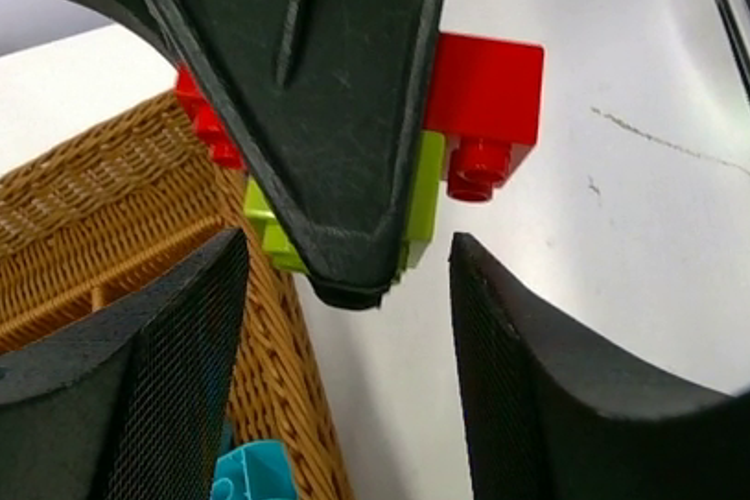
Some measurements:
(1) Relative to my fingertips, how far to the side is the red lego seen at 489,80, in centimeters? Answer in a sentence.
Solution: Measured left/right from the fingertips, the red lego seen at 489,80 sits 2.6cm to the right.
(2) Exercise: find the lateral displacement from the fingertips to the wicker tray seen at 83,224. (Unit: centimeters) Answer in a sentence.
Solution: Laterally, the wicker tray seen at 83,224 lies away from the gripper tips by 21.0cm to the left.
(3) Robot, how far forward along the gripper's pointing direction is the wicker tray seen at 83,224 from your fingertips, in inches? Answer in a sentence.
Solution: Projected onto the approach axis, the distance from the fingertips to the wicker tray seen at 83,224 comes to 8.6in.
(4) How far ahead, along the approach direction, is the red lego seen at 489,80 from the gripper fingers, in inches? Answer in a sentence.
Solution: In the pointing direction, the distance still to close between the jaws and the red lego seen at 489,80 is 0.5in.
